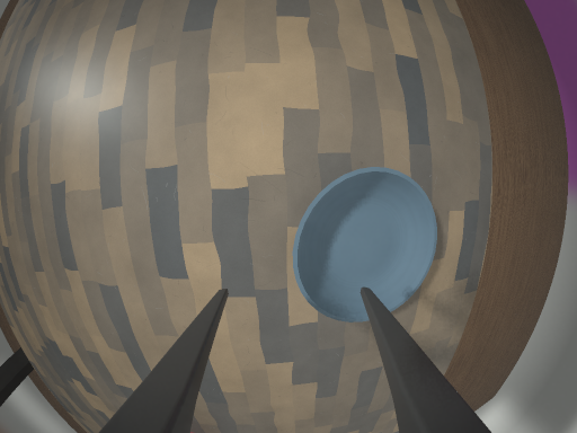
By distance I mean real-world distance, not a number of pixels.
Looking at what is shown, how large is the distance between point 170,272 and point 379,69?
0.235 meters

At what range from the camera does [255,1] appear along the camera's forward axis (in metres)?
0.126

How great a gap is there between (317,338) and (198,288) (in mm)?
112

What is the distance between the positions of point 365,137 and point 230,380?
0.844 feet

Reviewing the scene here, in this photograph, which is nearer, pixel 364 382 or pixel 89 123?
pixel 89 123

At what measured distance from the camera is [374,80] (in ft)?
0.485

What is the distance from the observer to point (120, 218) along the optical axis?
14.6 cm

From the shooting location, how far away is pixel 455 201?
0.173 m

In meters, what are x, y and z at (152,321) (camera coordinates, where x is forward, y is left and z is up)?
(0.163, 0.124, -0.096)

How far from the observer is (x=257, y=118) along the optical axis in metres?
0.146

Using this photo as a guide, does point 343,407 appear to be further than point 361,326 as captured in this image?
Yes

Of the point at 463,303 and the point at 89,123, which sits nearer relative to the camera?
the point at 89,123

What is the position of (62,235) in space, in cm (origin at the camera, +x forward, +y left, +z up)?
(14.0, 22.1, -1.8)

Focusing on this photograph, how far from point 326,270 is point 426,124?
15.0 centimetres

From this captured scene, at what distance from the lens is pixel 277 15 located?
0.429 ft

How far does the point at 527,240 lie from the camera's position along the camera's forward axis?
4.655 feet

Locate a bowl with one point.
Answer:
(364, 242)

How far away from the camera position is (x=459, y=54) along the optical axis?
14.8 cm
